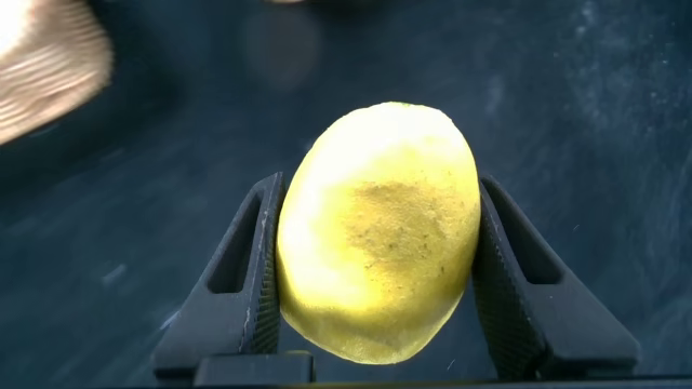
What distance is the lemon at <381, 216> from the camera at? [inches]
3.0 inches
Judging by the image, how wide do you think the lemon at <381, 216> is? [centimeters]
4.8 centimeters
